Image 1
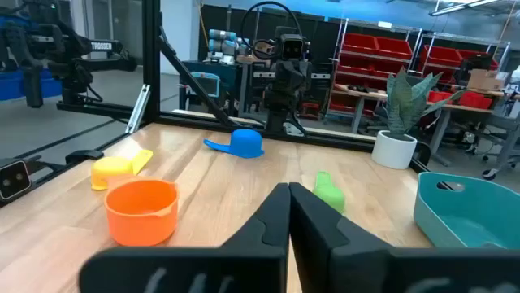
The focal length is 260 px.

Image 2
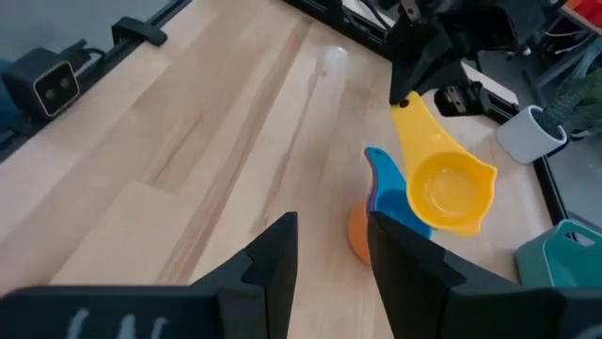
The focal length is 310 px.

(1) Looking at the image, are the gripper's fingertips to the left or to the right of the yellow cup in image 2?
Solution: left
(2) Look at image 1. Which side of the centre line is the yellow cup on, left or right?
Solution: left
